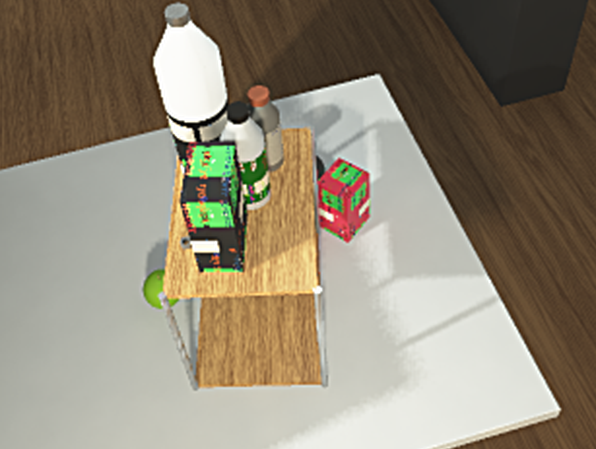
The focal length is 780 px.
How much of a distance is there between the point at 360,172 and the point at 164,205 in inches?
16.02

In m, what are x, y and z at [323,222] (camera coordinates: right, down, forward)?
(0.046, -0.004, 1.463)

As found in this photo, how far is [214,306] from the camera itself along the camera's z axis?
1387 mm

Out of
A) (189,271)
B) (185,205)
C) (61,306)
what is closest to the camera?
(185,205)

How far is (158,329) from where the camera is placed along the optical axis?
1.377 meters

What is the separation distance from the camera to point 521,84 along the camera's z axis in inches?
94.02

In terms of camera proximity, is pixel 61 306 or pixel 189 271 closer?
pixel 189 271

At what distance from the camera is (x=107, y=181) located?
5.180 feet

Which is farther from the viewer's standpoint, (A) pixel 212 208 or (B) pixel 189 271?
(B) pixel 189 271

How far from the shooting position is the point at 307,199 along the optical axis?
115.6 centimetres

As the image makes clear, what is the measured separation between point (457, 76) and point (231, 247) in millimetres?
1697

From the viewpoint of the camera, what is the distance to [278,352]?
1330 millimetres

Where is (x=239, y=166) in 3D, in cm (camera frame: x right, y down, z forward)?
(-8.0, -8.0, 106.9)

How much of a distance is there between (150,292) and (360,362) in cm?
37.3

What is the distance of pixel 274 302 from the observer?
1385mm

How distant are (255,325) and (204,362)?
0.347ft

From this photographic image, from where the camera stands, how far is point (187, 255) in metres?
1.109
